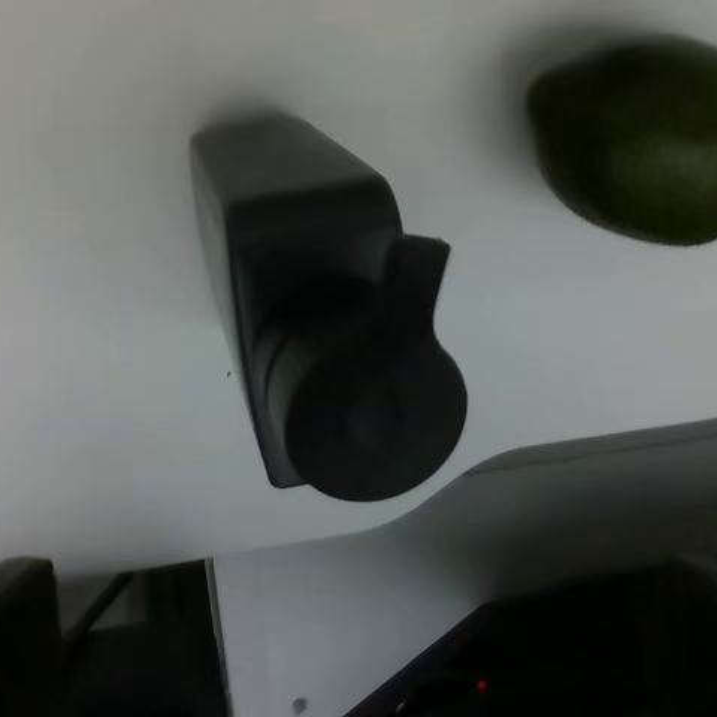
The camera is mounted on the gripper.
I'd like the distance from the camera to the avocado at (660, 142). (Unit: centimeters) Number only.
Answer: 24.7
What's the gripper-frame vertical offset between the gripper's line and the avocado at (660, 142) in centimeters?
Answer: up by 3.4
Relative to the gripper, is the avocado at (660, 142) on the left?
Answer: No
